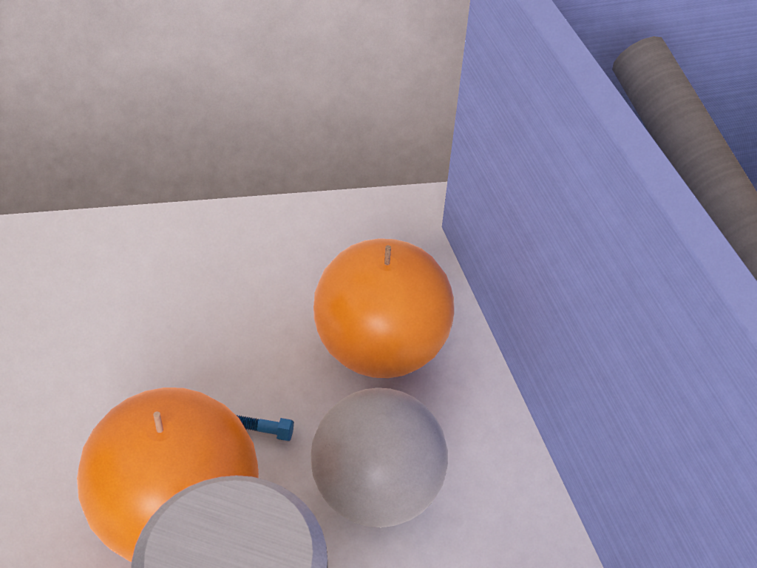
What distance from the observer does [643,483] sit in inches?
14.51

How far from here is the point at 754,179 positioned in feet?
1.904

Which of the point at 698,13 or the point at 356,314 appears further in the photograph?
the point at 698,13

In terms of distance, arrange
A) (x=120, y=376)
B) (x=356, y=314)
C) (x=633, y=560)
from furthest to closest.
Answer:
(x=120, y=376), (x=356, y=314), (x=633, y=560)

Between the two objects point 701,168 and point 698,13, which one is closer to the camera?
point 701,168

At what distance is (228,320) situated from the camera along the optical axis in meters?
0.500

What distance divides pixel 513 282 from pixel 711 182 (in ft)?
0.325

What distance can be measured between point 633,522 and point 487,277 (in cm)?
15.1

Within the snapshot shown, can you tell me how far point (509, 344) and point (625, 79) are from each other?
133 millimetres

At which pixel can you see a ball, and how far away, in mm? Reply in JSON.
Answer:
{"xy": [379, 457], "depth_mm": 390}

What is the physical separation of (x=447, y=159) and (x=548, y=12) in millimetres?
483

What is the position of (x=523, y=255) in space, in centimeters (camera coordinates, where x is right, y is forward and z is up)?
(6.4, 44.2, 1.2)

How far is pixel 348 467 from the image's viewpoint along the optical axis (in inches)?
15.44

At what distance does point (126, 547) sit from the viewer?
0.378 metres

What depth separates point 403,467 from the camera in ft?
1.282

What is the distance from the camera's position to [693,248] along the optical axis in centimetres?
30.7

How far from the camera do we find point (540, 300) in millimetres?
433

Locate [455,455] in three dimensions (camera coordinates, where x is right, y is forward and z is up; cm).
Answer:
(3.4, 45.3, -7.7)
